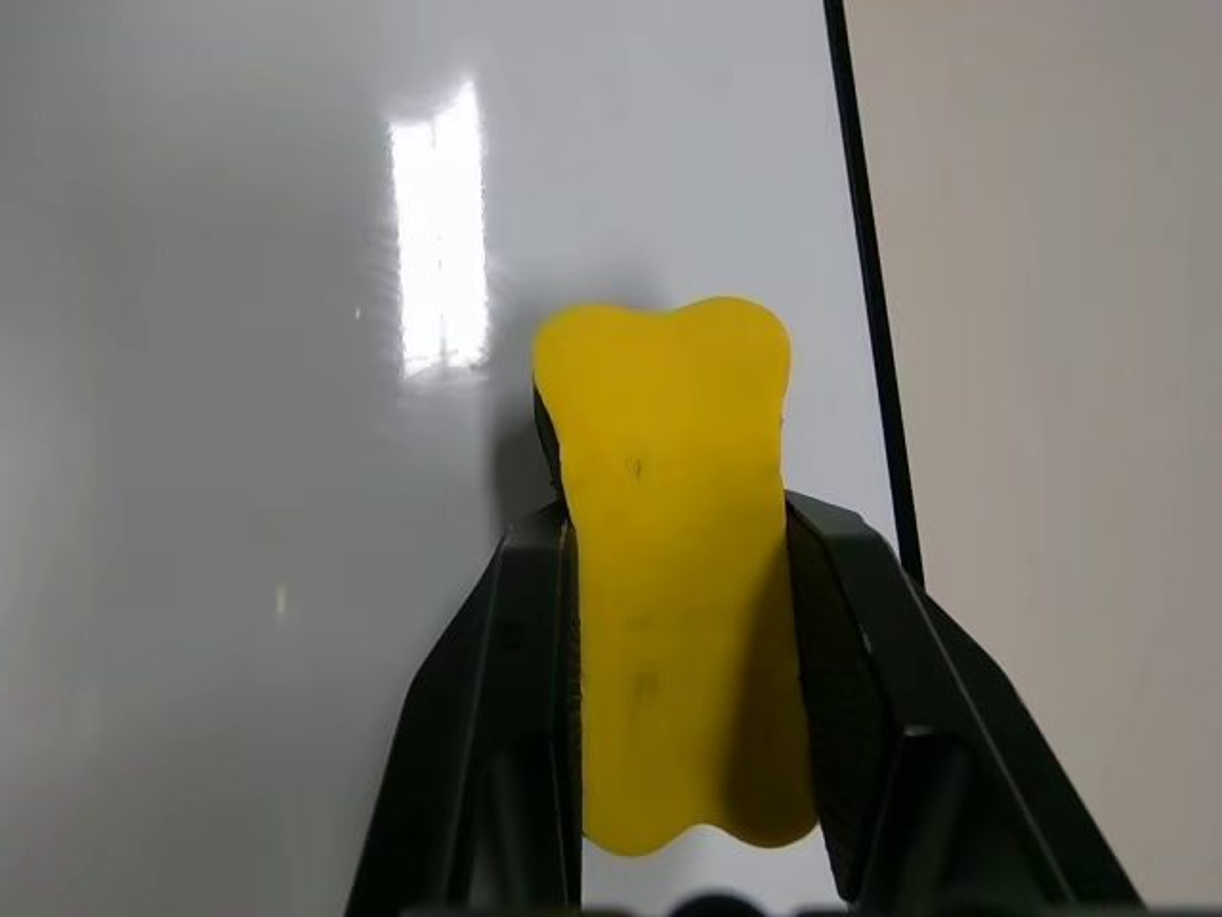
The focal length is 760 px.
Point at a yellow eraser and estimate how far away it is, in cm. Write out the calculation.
Location: (665, 593)
Opposite edges: (659, 312), (690, 829)
Span in the image = sqrt((690 - 659)^2 + (829 - 312)^2) = 518 px
True span: about 6.0 cm
Depth = focal length * true span / span in the image = 760 * 6.0 / 518 = 8.8 cm
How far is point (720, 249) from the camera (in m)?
0.14
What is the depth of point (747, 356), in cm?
9.4
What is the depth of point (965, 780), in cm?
6.1
